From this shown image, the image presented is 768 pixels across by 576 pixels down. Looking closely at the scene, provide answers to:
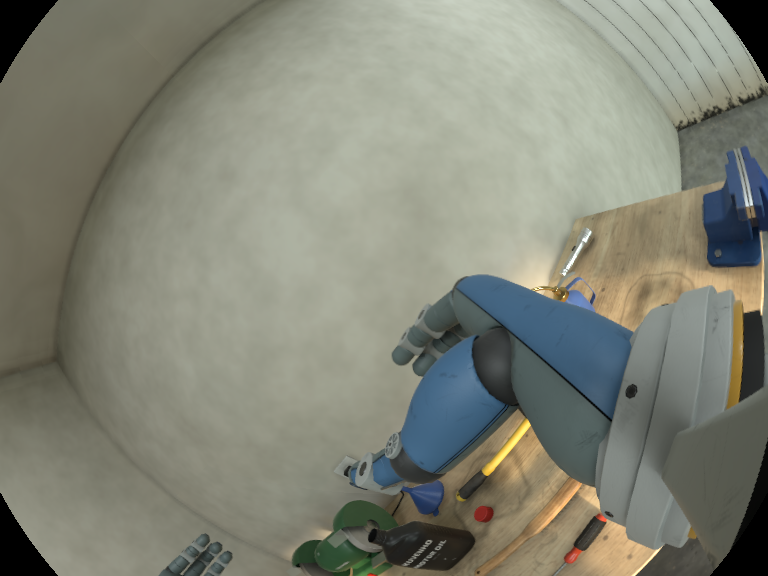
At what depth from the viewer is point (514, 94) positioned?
2.306ft

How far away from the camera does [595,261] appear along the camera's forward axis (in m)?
0.551

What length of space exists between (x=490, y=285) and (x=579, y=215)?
906 millimetres

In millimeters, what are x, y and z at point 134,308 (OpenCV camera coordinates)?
(-844, 69, 600)

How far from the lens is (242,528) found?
0.646 metres

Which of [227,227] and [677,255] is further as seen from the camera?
[227,227]

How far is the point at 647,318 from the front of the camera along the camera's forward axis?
5.3 centimetres

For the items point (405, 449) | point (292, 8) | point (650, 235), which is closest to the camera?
point (405, 449)

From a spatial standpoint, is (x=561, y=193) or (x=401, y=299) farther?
(x=561, y=193)

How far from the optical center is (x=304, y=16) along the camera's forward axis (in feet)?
2.030

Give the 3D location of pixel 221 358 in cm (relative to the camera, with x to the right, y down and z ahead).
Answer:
(-46.9, 20.3, 63.7)

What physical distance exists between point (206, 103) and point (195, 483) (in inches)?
55.49

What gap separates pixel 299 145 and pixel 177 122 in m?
0.532

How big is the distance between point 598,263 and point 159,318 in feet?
4.261

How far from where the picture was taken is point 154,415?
61.0 cm

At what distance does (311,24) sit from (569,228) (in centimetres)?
124.3

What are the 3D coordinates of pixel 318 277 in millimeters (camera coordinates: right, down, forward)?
(-168, -27, 659)

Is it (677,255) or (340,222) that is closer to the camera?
(677,255)

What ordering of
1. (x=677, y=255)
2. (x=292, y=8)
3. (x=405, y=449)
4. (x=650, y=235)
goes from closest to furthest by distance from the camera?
1. (x=405, y=449)
2. (x=677, y=255)
3. (x=650, y=235)
4. (x=292, y=8)

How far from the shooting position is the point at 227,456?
0.641 meters

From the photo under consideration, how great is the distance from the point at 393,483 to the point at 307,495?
0.827m

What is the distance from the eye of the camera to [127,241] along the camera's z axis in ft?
1.934

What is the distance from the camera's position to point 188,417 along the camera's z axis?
24.65 inches
